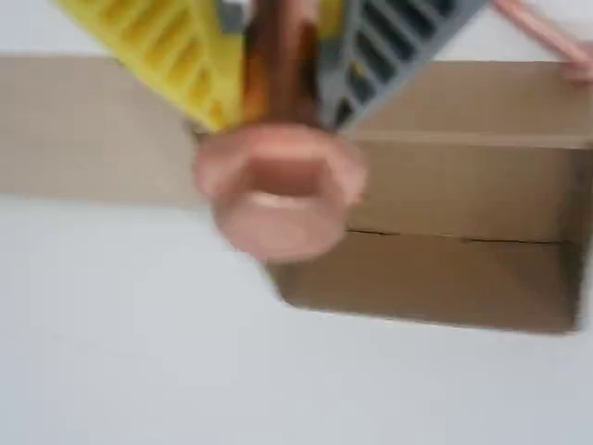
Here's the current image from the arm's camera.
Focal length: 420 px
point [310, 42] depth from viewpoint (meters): 0.084
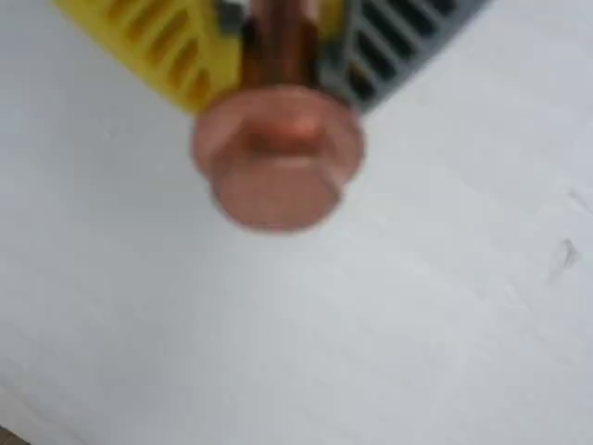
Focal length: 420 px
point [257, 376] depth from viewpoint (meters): 0.215
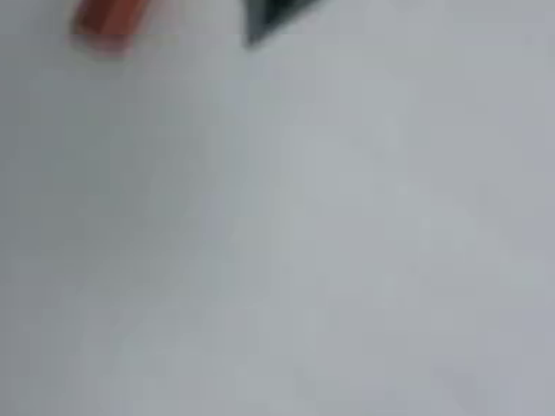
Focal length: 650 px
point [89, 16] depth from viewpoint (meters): 0.179
